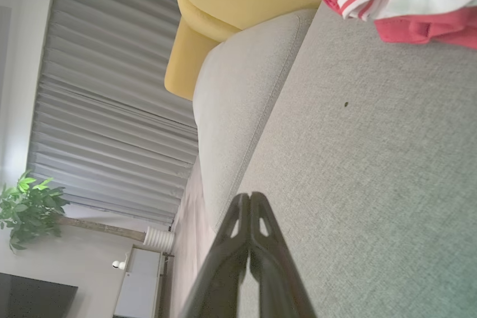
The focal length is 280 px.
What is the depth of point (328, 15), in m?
0.31
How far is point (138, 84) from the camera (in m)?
3.33
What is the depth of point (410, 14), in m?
0.13
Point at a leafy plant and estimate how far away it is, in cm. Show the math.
Pixel: (27, 213)
Edge pixels: (21, 249), (38, 183)
Apparent size = √((38 - 21)² + (249 - 183)²) = 68 px
Physical size ≈ 72.5 cm
Distance from the camera = focal length × physical size / apparent size = 280 × 72.5 / 68 = 298.5 cm
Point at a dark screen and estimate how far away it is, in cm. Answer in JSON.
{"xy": [6, 314], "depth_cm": 214.3}
